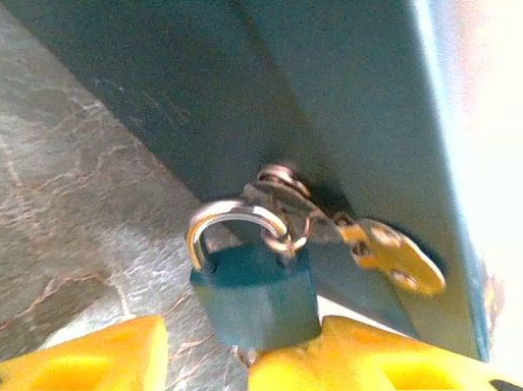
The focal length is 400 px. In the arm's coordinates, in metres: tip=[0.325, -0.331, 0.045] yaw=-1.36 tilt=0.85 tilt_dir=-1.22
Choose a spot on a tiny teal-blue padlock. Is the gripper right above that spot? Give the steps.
Tiny teal-blue padlock: pixel (252, 296)
Where the gripper would land: (241, 335)
Gap right in the picture ≈ -0.008 m (measured in the arm's xy plane; from this camera angle, the point appears right of the landing spot)
Gap up in the picture ≈ 0.020 m
Picture right, in the arm's axes = (cos(yaw), sin(yaw)) = (cos(-1.36), sin(-1.36)) = (0.209, -0.978)
Picture up, in the arm's axes = (-sin(yaw), cos(yaw)) = (0.978, 0.209)
Move = gap right × picture right + gap up × picture up = -0.008 × (0.209, -0.978) + 0.020 × (0.978, 0.209) = (0.018, 0.012) m
Target = tip + move = (0.325, -0.331) + (0.018, 0.012) = (0.343, -0.319) m
Distance to move = √(0.018² + 0.012²) = 0.022 m
Lined up (within 0.02 m)? 0.022 ≥ 0.02, so no
